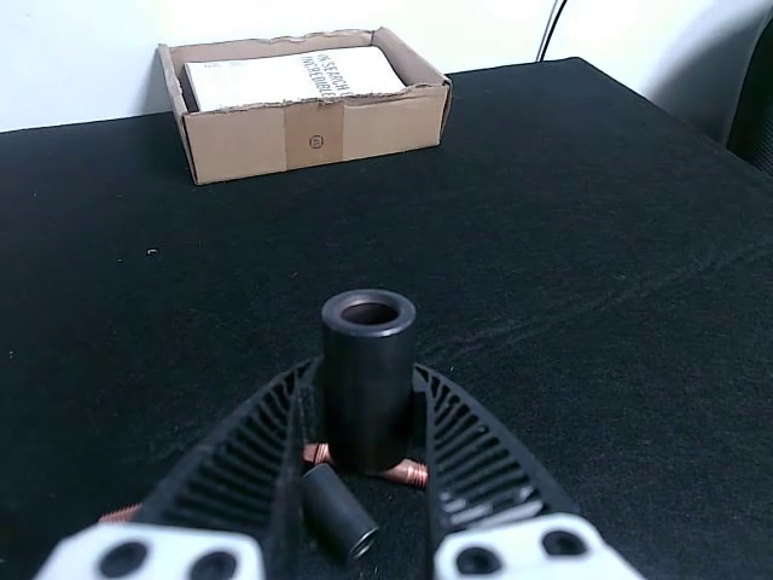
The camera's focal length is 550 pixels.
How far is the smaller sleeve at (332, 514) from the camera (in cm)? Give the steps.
Actual size ~ 2.0 cm
Edge pixels: (313, 530), (355, 497)
Apparent size = sqrt((355 - 313)**2 + (530 - 497)**2) = 53 px
Distance from the camera = focal length * actual size / apparent size = 550 * 2.0 / 53 = 20.8 cm
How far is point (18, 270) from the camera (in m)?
0.30
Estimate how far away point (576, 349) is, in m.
0.29
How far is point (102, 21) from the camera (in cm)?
35.9
